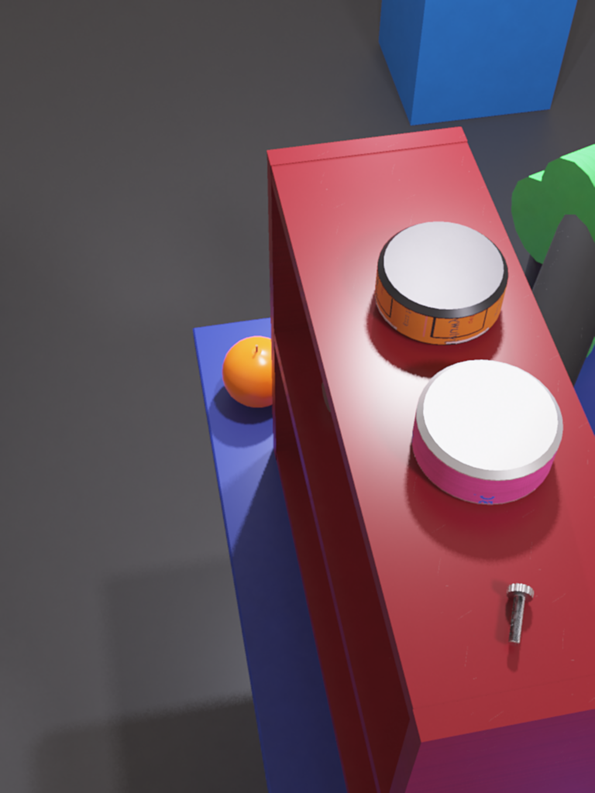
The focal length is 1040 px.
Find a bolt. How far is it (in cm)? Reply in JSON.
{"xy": [519, 600], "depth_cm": 55.8}
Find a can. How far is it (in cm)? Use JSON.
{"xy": [440, 283], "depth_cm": 65.9}
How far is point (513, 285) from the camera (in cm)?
70.6
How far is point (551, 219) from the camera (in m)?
1.017
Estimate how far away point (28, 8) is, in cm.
270.1
